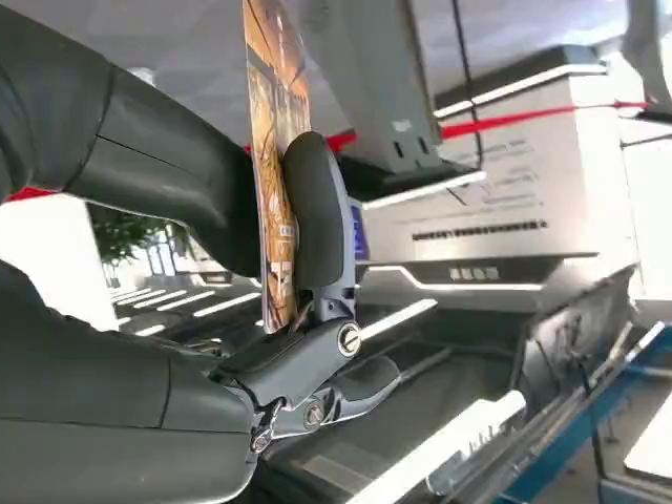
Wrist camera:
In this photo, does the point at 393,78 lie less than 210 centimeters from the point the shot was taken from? Yes.
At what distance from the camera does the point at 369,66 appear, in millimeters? 1202 millimeters.
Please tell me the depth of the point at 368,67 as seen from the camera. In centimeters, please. 120.0 centimeters.
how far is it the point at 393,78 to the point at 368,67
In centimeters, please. 8.3 centimeters.
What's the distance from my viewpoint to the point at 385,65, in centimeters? 123.1 centimeters.
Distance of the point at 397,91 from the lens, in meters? 1.244 meters.
